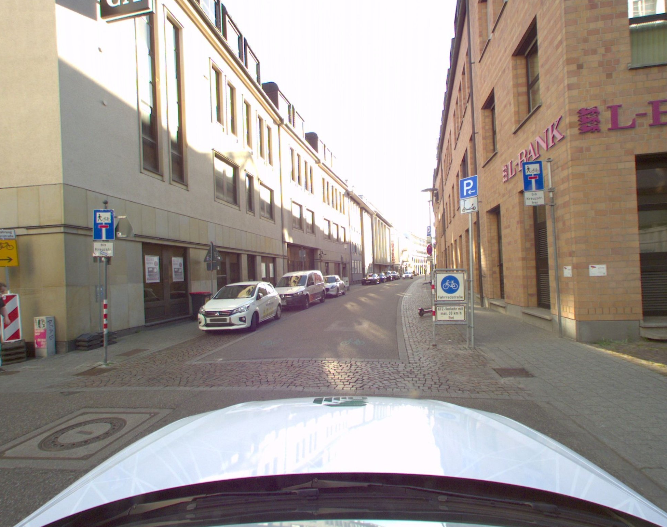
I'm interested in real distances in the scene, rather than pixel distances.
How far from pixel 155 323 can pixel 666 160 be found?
13730 millimetres

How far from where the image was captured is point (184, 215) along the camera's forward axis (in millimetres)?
12443

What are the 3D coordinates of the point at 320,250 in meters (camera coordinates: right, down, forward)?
(-1.28, -1.24, 31.13)

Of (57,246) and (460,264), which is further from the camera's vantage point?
(460,264)

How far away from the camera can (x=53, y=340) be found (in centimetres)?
782

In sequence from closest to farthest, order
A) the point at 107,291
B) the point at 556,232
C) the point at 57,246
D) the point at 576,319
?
the point at 576,319 → the point at 556,232 → the point at 57,246 → the point at 107,291

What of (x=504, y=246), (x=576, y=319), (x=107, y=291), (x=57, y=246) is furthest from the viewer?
(x=504, y=246)

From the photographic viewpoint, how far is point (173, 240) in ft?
38.8

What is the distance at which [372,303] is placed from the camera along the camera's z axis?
1572 cm

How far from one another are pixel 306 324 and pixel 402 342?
377 cm

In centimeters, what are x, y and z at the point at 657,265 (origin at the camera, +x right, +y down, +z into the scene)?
(648, 3, 660)

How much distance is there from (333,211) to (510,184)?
27.0 metres

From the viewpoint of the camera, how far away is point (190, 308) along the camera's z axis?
41.6ft

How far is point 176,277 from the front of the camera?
12116 mm

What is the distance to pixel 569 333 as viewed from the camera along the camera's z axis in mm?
6811

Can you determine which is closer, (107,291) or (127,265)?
(107,291)

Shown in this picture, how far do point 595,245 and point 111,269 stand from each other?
11.6m

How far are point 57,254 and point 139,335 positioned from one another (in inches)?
117

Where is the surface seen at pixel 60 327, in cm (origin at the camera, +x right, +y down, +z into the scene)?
(-651, 150, 791)

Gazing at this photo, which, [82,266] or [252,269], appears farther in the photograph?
[252,269]

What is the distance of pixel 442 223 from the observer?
118ft

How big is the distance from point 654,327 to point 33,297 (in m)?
13.5

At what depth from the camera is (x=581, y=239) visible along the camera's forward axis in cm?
653
